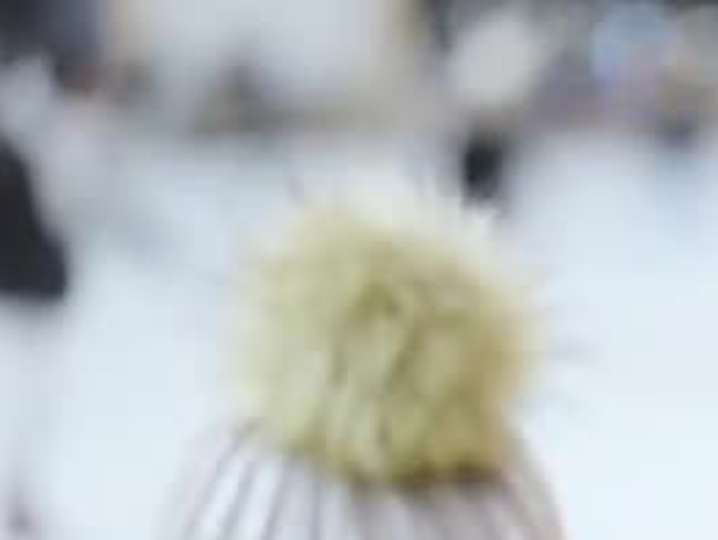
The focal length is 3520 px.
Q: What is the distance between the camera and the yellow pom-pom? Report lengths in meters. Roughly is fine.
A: Around 1.6 m
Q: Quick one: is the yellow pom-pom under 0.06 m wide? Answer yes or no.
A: No
